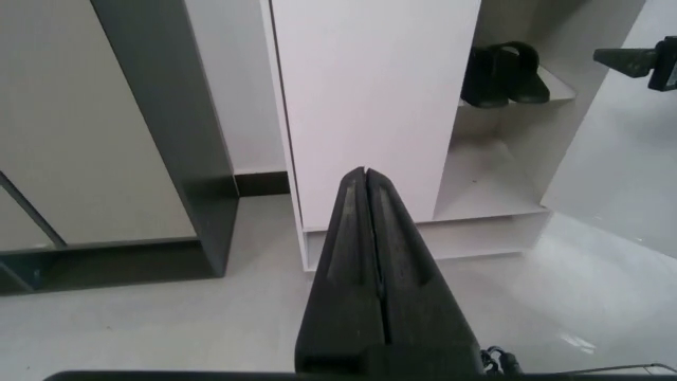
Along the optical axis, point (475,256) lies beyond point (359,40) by 33 cm.
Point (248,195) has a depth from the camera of 87 cm.
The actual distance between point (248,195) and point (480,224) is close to 55 cm.
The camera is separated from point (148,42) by 46 cm.
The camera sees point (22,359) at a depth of 58 cm.
